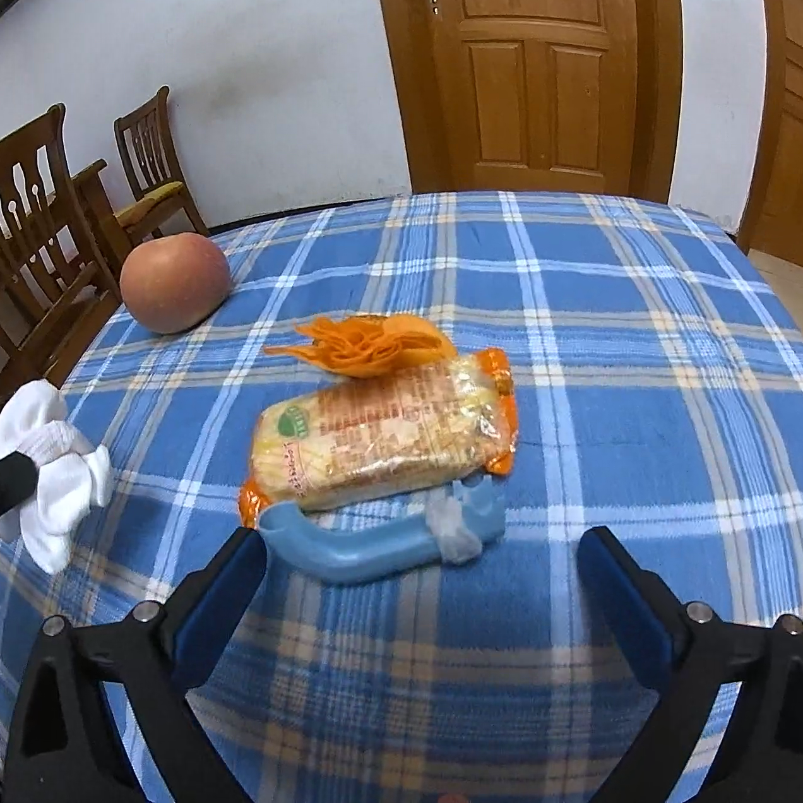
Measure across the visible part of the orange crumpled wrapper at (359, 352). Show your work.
True size ≈ 2.1 cm
Edge pixels: (359, 314), (360, 378)
Size in pixels = √((360 − 359)² + (378 − 314)²) = 64 px
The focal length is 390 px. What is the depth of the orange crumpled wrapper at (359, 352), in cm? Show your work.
Distance = focal length × true size / size in pixels = 390 × 2.1 / 64 = 12.8 cm
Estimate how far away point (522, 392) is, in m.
0.154
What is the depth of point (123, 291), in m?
0.188
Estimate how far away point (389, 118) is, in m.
1.067
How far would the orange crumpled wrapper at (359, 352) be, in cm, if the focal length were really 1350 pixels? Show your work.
Distance = focal length × true size / size in pixels = 1350 × 2.1 / 64 = 44.3 cm
